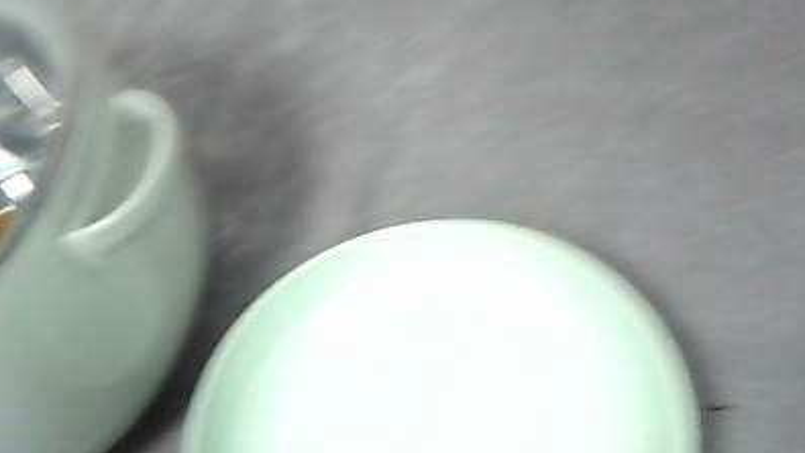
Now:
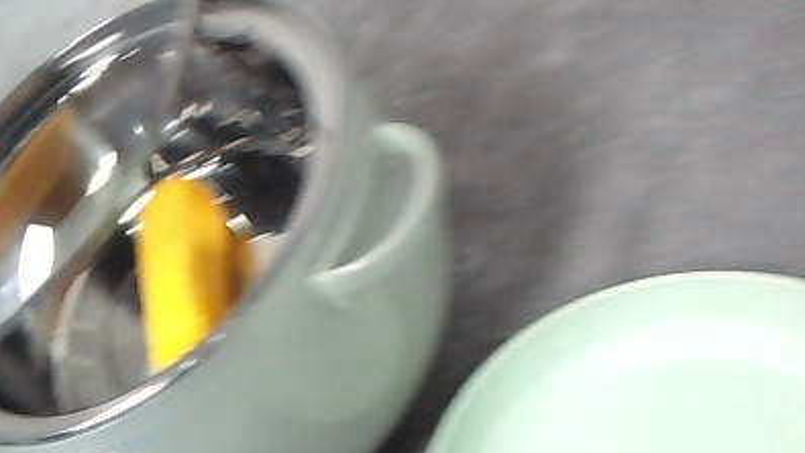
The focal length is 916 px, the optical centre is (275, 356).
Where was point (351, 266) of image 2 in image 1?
[100, 223]
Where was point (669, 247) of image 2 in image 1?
[394, 206]
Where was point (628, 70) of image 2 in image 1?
[354, 52]
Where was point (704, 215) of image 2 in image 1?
[421, 176]
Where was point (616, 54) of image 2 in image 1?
[343, 37]
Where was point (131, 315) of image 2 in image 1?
out of view
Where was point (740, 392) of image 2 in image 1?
[456, 325]
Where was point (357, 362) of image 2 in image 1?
[117, 320]
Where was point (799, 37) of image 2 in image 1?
[491, 20]
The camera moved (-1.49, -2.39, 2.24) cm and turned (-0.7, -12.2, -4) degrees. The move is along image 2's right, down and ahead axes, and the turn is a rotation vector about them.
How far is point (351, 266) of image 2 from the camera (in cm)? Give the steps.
In image 1: (100, 223)
Lens distortion: small
With the camera's turn undone = (100, 223) rotated by (0.7, 12.2, 4) degrees = (307, 209)
Parallax in y = 209 − 266 = -57 px
Pixels from centre = 209 − 356 = -147 px
Depth = (focal length × move down − pixels from centre × move ahead) ÷ parallax = (916 × (-2.39) − (-147) × 2.24) ÷ (-57) = (-2189.24 − (-329.28)) ÷ (-57) = -1859.96 ÷ (-57) = 32.6 cm
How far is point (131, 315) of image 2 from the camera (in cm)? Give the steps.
In image 1: out of view, so can't triangulate
Depth by eye ≈ 49.4 cm
